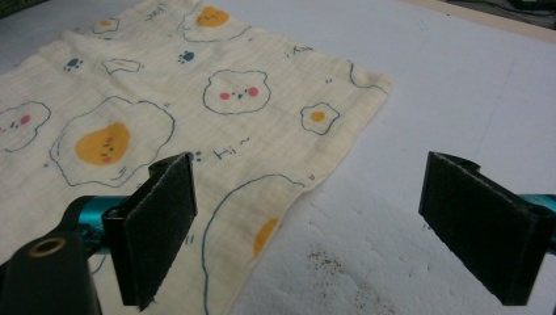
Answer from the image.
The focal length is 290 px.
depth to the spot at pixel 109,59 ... 25.6 centimeters
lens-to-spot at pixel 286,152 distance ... 18.6 centimeters
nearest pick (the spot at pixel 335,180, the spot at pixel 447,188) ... the spot at pixel 447,188
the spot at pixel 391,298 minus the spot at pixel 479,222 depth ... 5.8 centimeters
